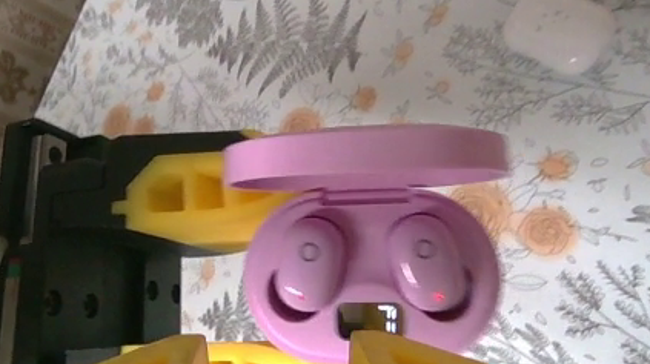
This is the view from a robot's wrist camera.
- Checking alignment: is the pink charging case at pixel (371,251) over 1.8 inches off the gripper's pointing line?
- no
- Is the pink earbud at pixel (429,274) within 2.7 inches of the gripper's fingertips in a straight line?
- yes
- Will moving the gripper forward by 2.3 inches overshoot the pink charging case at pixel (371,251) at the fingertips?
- yes
